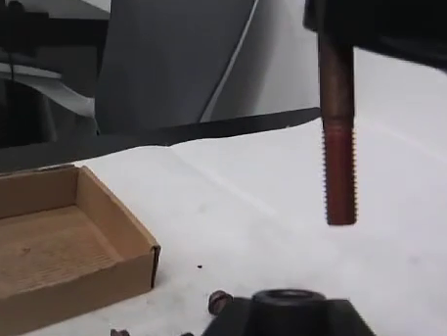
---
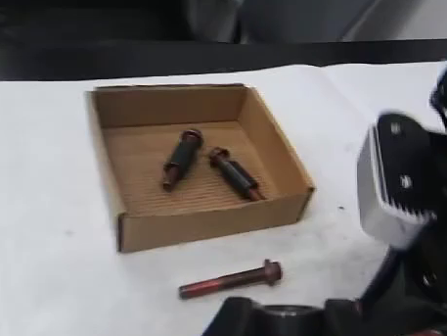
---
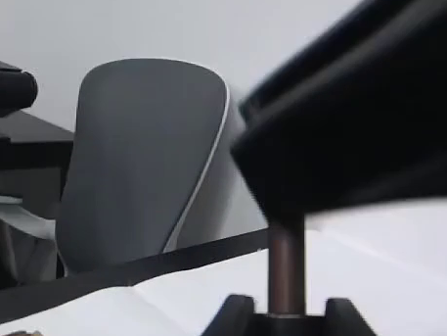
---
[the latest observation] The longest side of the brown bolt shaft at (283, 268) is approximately 0.021 metres.
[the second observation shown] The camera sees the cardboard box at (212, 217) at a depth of 0.357 metres.
